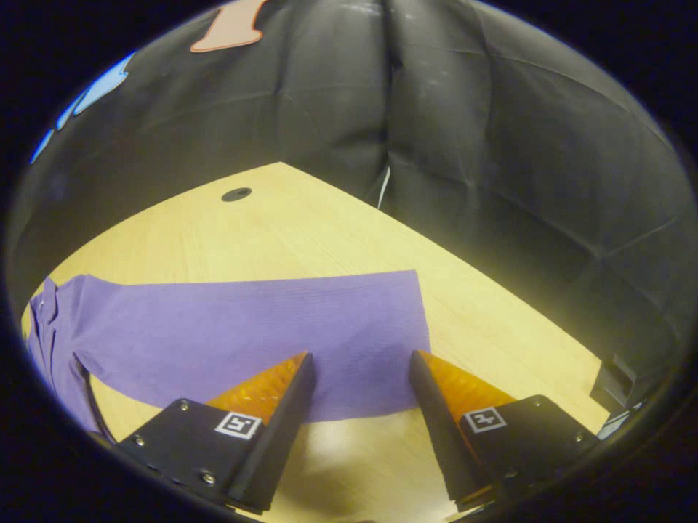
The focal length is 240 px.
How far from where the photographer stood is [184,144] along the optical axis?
1.145 ft

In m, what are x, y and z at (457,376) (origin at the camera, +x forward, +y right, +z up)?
(0.099, 0.056, -0.068)

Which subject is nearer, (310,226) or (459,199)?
(310,226)

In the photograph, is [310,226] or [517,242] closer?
[310,226]

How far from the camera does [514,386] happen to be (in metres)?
0.117

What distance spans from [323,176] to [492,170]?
420mm

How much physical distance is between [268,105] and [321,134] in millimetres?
159

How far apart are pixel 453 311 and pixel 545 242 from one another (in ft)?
1.270

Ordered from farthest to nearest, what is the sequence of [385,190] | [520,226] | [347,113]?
1. [385,190]
2. [347,113]
3. [520,226]

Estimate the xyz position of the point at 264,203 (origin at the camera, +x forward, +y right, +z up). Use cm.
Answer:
(33.3, -13.0, 10.2)

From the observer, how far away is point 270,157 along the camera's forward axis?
501 mm

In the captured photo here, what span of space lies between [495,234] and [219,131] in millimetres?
674

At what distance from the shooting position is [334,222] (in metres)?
0.282

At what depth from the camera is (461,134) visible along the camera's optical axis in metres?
0.392

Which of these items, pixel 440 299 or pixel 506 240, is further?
pixel 506 240

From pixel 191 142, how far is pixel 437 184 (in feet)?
1.893

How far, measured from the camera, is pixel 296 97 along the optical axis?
1.348ft

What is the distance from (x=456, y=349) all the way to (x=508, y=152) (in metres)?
0.450

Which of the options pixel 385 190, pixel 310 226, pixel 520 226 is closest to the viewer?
pixel 310 226

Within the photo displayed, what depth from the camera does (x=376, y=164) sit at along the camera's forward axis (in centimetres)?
60.9

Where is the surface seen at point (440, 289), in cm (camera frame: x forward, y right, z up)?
(19.7, 8.3, -2.8)

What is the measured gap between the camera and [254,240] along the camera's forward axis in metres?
0.257

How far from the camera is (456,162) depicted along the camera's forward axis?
43.8 cm
